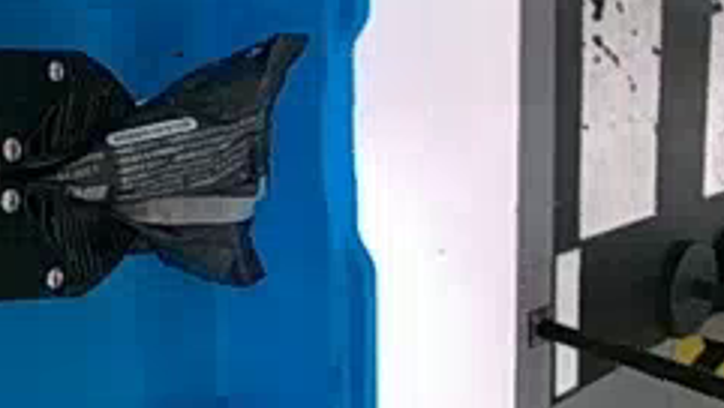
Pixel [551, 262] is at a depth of 1761 millimetres.
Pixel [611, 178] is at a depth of 1892 millimetres.
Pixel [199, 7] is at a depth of 256 millimetres.
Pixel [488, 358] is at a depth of 411 millimetres.
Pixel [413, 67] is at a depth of 337 millimetres.
